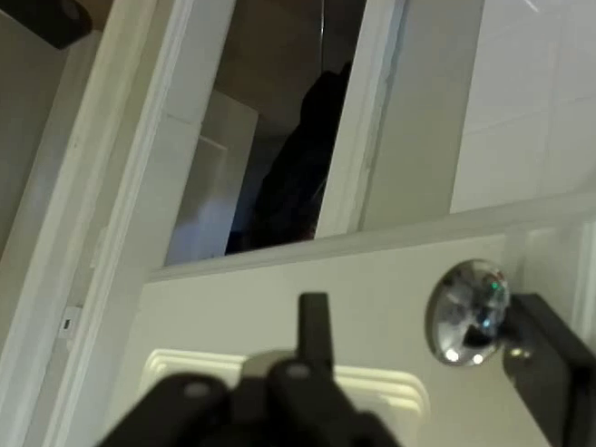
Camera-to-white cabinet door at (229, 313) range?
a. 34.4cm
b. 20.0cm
a
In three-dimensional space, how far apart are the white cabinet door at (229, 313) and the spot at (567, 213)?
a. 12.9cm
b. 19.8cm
b
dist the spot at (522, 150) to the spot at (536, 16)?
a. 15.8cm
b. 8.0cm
a
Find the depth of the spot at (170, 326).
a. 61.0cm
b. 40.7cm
b
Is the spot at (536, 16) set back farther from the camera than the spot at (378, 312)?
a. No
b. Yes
b
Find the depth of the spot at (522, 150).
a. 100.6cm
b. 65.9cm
b
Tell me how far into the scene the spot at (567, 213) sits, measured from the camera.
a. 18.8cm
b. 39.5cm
a
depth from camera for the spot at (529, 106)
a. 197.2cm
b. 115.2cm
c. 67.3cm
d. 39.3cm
c
